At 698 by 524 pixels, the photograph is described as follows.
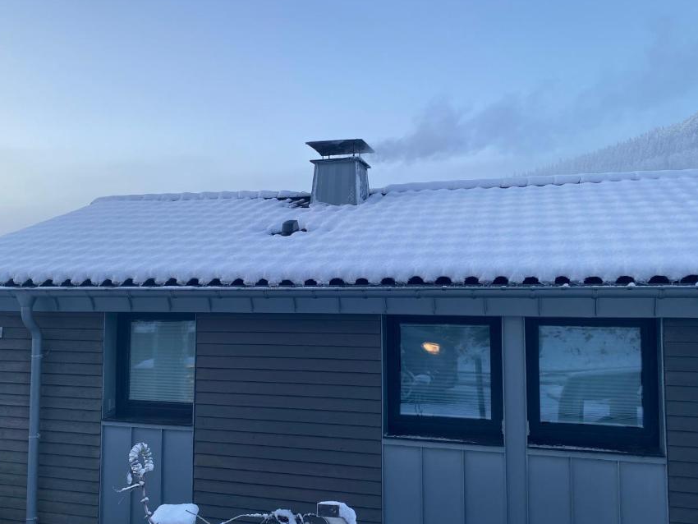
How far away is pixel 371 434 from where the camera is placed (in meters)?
5.00

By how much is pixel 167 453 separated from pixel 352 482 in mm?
2185

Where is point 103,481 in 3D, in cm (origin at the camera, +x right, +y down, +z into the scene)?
(-288, 258, 567)

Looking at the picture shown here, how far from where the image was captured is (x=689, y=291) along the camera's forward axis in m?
3.89

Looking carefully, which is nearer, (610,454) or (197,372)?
(610,454)

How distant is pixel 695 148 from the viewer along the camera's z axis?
77.5m

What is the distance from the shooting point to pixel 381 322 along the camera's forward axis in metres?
5.07

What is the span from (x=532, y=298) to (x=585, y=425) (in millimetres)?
1432

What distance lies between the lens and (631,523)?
4.38m

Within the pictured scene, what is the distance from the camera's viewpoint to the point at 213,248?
5.74 meters

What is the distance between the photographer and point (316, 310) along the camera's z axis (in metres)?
4.99

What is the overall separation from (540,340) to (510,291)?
0.99 m

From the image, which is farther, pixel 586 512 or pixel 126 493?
pixel 126 493

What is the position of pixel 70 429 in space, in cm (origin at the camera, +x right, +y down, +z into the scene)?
(-335, 202, 580)

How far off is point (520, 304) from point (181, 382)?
3.98m

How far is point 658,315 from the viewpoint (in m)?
4.22

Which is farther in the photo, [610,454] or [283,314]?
[283,314]

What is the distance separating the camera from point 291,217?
7.02m

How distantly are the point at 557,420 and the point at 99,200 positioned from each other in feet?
27.7

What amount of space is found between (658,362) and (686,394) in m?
0.35

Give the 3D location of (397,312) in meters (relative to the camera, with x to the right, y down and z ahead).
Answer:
(0.47, 0.50, 4.78)
